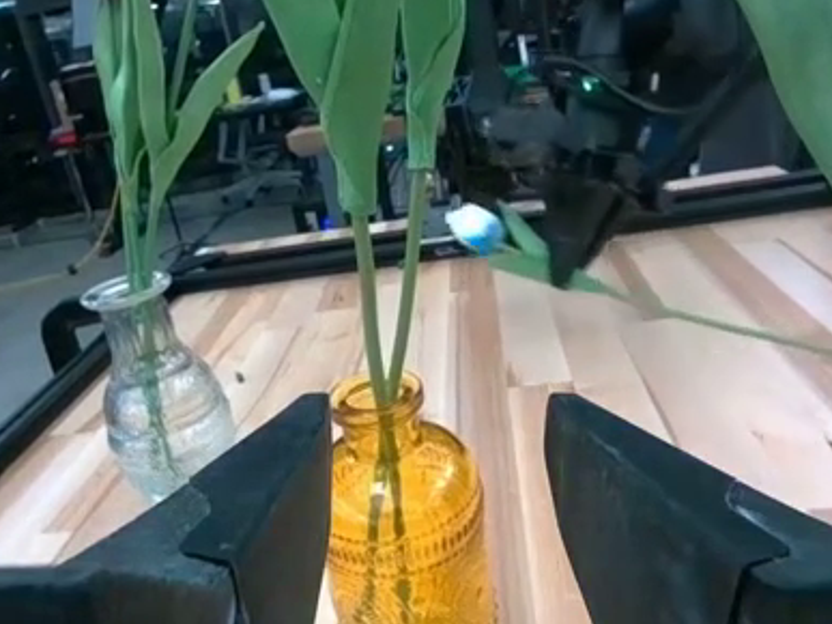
how far left-right is the stem near 394,386 relative to the hand
In millimetres, please. Positive means left.
+4

What advance is still needed to bring the fingertips level with the yellow vase in millimetres?
94

The stem near 394,386 — depth in millimetres?
229

